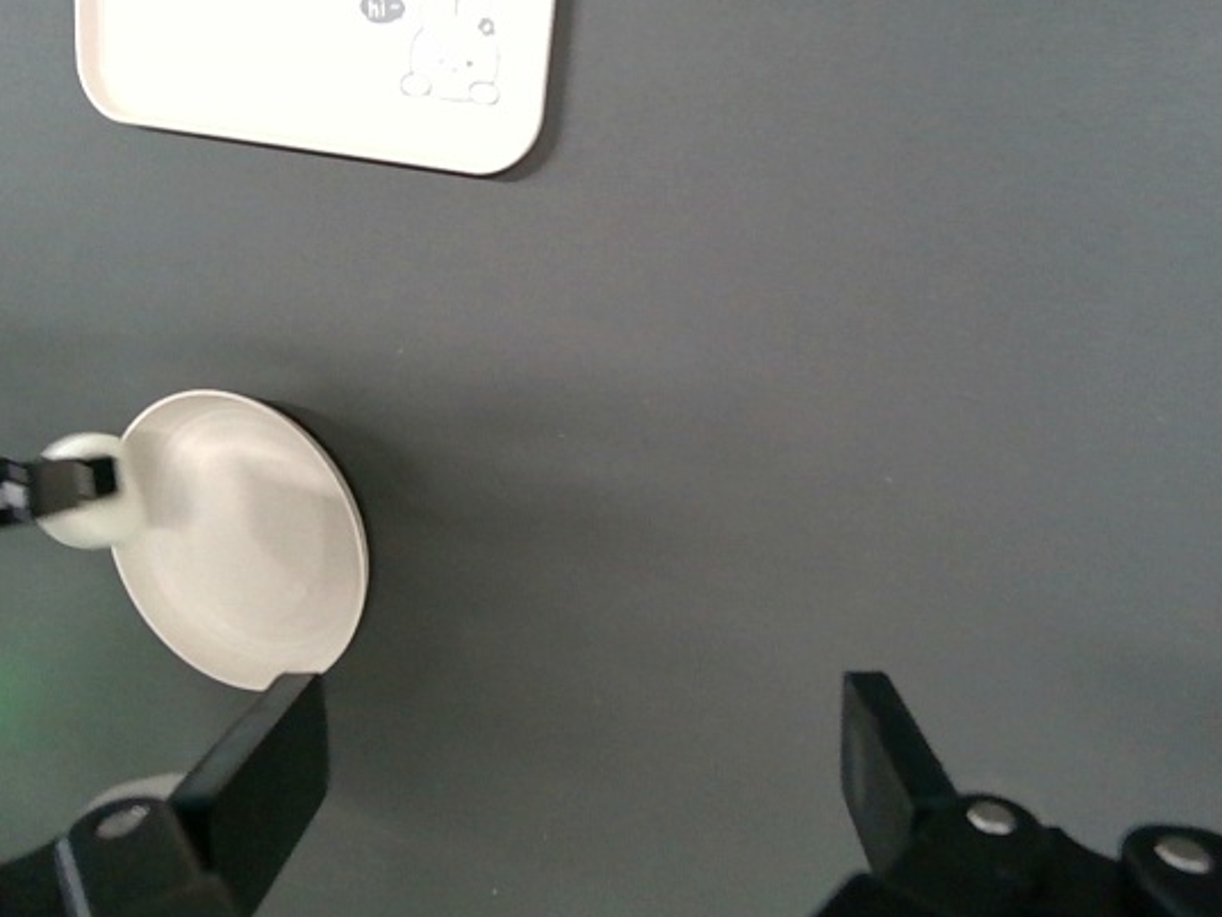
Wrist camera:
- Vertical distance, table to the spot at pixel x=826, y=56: 0 millimetres
